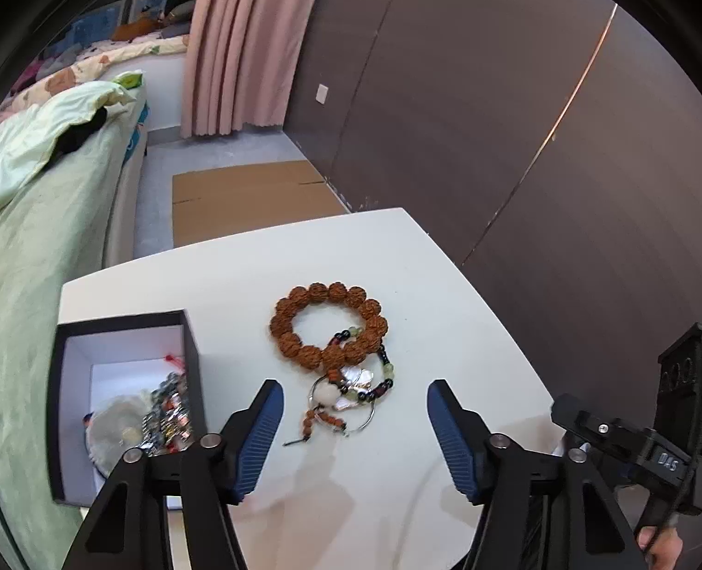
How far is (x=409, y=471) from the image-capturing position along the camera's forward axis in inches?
6.79

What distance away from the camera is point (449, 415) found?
0.083m

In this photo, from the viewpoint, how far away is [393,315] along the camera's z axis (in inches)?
10.46

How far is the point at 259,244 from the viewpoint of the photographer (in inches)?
11.01

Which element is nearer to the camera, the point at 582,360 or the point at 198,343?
the point at 198,343

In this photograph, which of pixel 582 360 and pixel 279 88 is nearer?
pixel 582 360

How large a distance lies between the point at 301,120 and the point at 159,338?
4.905 ft

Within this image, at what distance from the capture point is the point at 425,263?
1.066ft

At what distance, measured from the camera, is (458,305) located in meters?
0.296

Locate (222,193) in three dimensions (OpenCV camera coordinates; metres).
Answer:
(-0.513, -0.378, 1.023)

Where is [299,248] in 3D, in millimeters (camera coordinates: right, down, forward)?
(-53, -39, 292)

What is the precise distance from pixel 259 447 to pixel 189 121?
63.30 inches

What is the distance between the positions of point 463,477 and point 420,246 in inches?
12.01

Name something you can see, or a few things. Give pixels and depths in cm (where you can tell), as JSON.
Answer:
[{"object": "brown bead bracelet", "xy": [327, 324]}, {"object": "black box", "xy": [192, 354]}, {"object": "white table", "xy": [397, 276], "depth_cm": 30.0}, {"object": "dark wall", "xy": [513, 150], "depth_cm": 51.8}, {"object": "white pendant", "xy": [327, 393], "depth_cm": 18.8}]

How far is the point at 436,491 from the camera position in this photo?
6.48 inches

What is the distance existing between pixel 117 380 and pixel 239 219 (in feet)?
2.877

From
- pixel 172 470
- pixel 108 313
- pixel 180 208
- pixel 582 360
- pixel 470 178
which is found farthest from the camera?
pixel 180 208

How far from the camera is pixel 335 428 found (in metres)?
0.183
